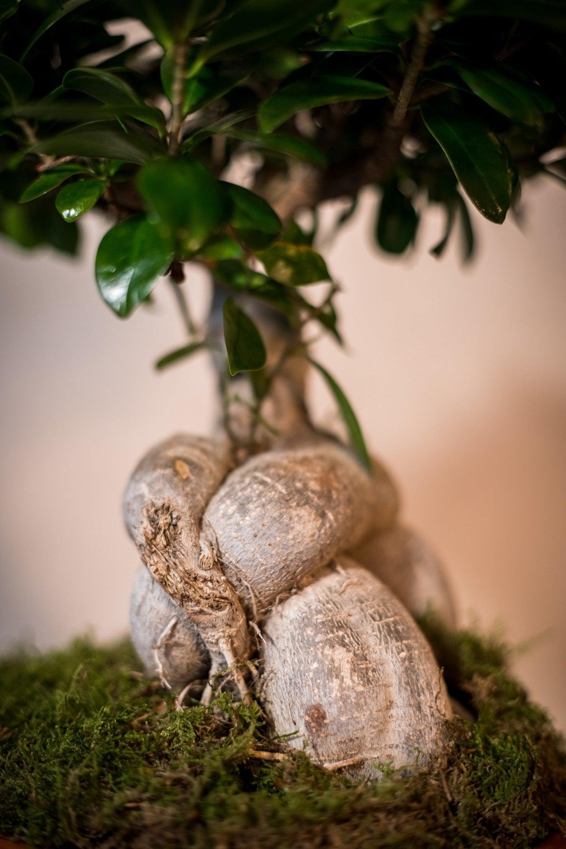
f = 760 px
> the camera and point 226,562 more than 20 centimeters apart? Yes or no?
Yes
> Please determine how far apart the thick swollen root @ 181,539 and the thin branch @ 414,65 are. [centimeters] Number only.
19.0
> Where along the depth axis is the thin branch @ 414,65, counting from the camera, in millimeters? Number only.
260
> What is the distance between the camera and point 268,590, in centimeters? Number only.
30.6
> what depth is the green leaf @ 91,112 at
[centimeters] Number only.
22.4
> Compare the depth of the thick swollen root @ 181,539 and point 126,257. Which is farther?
thick swollen root @ 181,539
